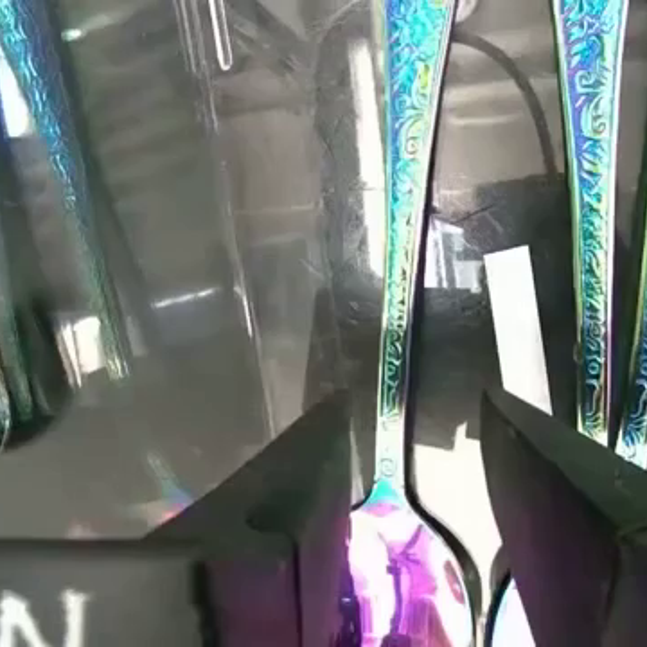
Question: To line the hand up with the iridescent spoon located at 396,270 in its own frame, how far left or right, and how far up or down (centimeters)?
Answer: left 0.6, then up 2.1

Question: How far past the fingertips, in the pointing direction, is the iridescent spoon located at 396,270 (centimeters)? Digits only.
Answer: 2.6

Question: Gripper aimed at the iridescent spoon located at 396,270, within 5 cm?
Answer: Yes

